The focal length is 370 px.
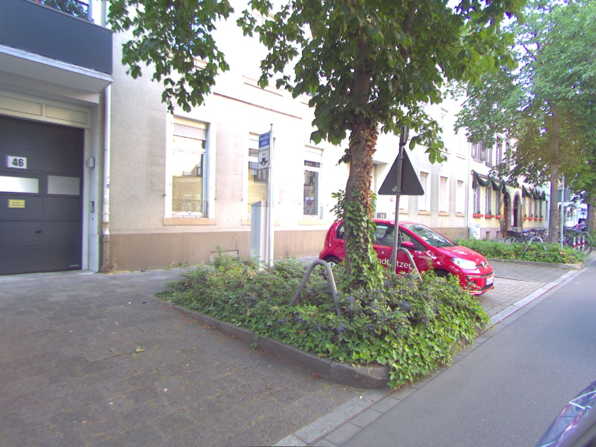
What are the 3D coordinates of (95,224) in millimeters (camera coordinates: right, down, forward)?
(-4363, 18, 7799)

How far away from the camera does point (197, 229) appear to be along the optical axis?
9.52m

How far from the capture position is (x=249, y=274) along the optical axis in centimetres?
655

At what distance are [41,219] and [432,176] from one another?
17.4 meters

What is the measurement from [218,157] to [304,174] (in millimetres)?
5630

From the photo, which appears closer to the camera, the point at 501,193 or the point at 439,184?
the point at 439,184

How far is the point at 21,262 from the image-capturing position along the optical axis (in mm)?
7260

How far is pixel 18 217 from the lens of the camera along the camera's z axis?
7.23 metres

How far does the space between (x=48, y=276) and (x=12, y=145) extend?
103 inches

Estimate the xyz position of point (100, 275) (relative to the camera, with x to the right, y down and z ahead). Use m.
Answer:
(-4.00, 1.02, 7.35)

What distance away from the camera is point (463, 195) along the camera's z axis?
2333cm

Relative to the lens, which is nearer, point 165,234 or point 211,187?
point 165,234

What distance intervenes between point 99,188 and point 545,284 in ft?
34.4

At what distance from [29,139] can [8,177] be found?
0.83 m

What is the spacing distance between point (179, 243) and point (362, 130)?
19.9 feet

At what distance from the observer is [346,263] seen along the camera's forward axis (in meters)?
4.70

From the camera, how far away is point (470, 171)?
23.7m

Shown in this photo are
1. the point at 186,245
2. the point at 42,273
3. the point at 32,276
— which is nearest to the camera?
the point at 32,276

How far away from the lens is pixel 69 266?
25.9ft

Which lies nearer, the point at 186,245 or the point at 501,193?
the point at 186,245

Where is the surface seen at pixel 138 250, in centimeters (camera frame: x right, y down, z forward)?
(-365, 60, 833)

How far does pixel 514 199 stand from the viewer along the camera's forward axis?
3131 centimetres

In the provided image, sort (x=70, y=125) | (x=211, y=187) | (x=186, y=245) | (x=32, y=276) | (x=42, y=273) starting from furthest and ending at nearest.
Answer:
(x=211, y=187) > (x=186, y=245) > (x=70, y=125) > (x=42, y=273) > (x=32, y=276)
